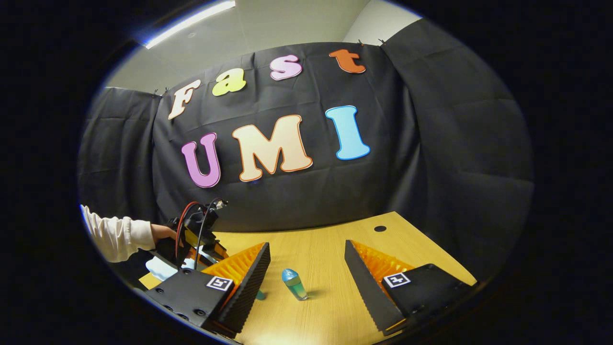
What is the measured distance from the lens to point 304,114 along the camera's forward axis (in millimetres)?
728

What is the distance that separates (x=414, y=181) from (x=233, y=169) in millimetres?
990

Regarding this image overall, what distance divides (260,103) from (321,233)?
83.9 cm

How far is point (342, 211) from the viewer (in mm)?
733

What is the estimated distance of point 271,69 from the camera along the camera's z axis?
28.93 inches

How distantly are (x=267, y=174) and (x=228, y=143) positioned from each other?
29.7 cm

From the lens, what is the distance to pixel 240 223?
30.37 inches

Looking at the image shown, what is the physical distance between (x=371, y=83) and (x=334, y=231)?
97.1 centimetres

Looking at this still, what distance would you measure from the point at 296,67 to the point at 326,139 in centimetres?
61.2

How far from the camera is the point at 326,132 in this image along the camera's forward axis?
2.363ft

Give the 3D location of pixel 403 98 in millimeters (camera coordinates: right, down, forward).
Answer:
(597, -552, 683)

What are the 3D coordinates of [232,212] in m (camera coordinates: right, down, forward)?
(-0.411, 0.221, 0.755)

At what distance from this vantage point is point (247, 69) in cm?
72.5

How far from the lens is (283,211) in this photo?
0.737m

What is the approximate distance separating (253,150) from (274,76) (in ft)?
1.853

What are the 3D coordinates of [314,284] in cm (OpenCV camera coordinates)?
(2.5, 37.1, 35.8)

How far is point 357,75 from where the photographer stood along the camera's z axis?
0.704m

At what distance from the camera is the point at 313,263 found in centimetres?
46.9
